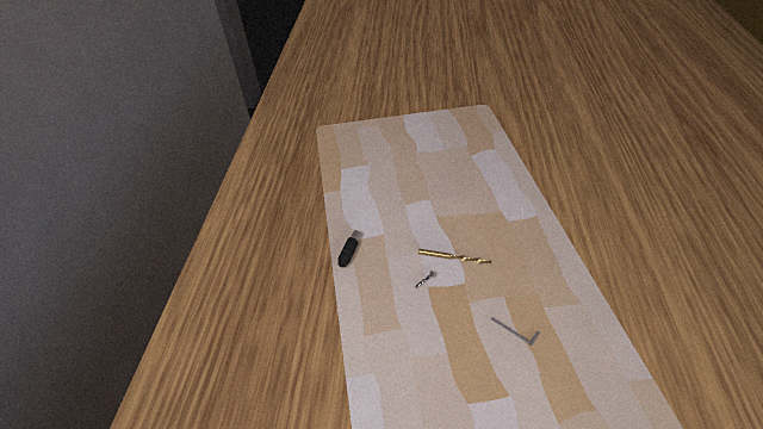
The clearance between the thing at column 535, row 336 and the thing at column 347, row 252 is 0.153 m.
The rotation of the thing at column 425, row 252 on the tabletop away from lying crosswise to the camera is 13°.
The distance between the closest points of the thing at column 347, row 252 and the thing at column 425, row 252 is 0.065 m.
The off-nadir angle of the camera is 43°.
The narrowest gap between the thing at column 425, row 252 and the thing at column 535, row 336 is 0.060 m.
